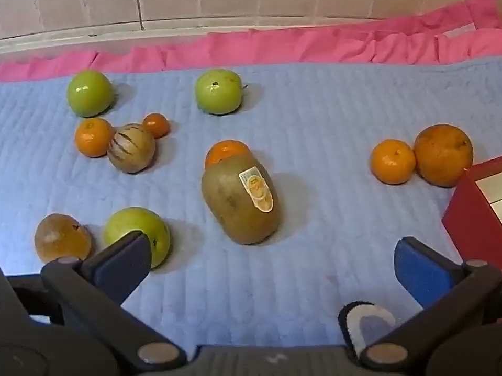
Prompt: Would the round brown fruit at (443, 146) get closer to the centre if the camera's view shifted left?
Response: No

Prompt: Does a leftward nudge carry the round brown fruit at (443, 146) toward the centre or away from the centre of the image?
Response: Toward the centre

